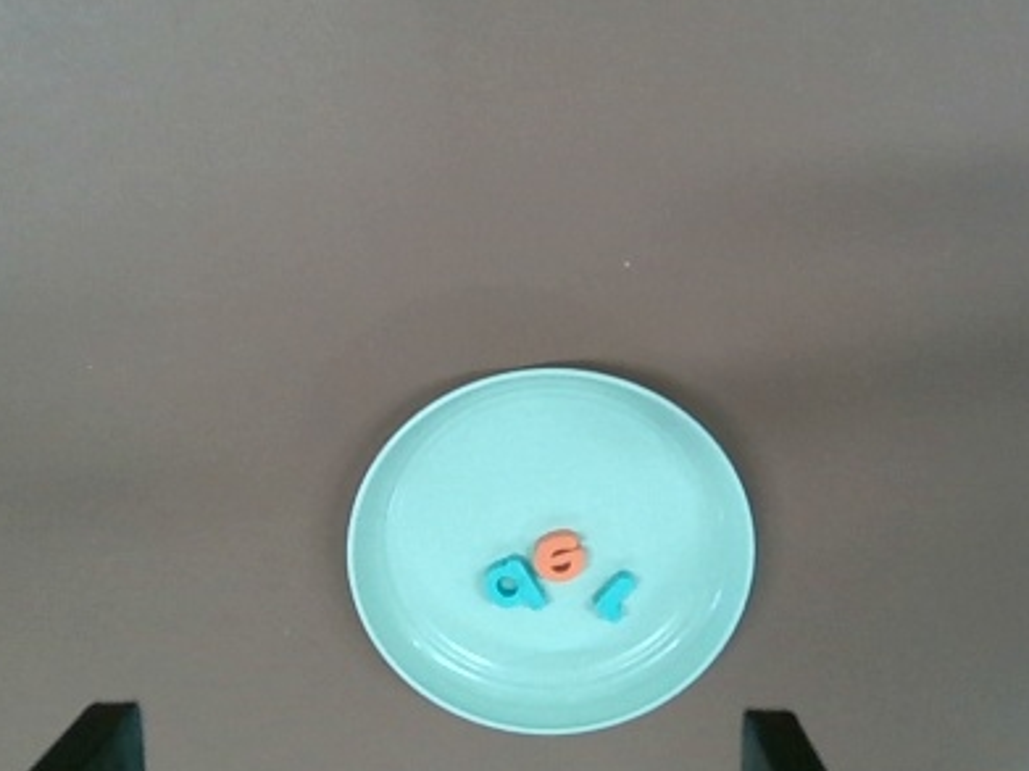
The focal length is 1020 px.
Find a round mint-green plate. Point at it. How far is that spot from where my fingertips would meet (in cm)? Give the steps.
Where the fingertips would meet: at (452, 732), depth ≈ 16.4 cm
Round mint-green plate: at (517, 456), depth ≈ 50.4 cm
Forward = object depth - fingertip depth = 50.4 - 16.4 = 34.0 cm
Right of the fingertips ≈ 1.0 cm
Down from the fingertips ≈ -1.3 cm
Total distance = sqrt(forward^2 + right^2 + down^2) = sqrt(34.0^2 + 1.0^2 + (-1.3)^2) = 34.0 cm
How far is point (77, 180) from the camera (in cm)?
47.3
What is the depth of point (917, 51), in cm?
44.9
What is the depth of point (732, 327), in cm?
48.7
